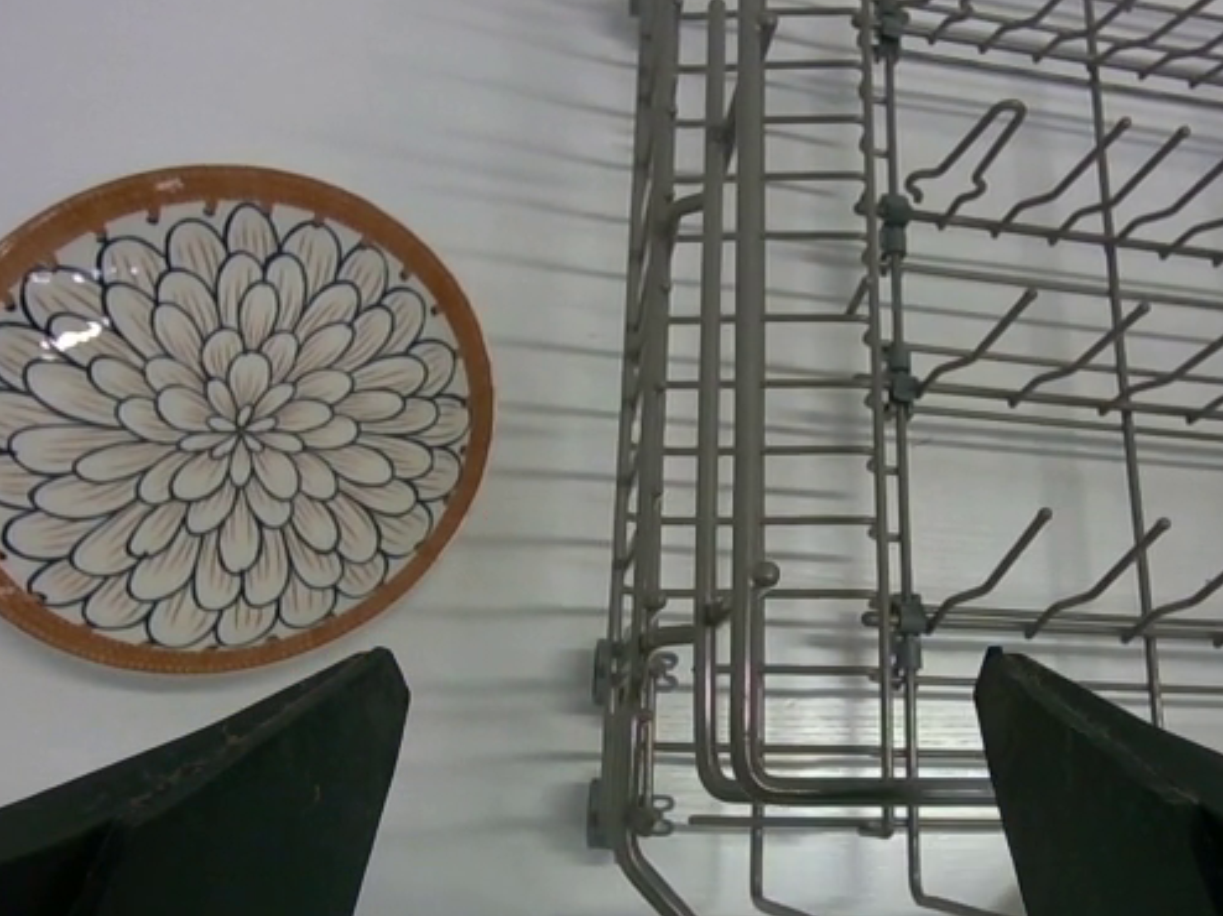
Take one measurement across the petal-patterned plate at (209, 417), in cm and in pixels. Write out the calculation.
Actual size ≈ 20.5 cm
Opposite edges: (210, 167), (210, 672)
Size in the image = 672 − 167 = 505 px
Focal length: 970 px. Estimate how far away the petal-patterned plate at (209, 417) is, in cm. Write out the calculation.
Distance from the camera = focal length × actual size ÷ size in the image = 970 × 20.5 ÷ 505 = 39.4 cm
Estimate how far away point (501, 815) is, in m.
0.37
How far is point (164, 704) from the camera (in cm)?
36.1
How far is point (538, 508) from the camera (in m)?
0.41
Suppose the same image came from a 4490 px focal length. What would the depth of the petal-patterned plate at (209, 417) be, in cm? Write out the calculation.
Distance from the camera = focal length × actual size ÷ size in the image = 4490 × 20.5 ÷ 505 = 182.3 cm
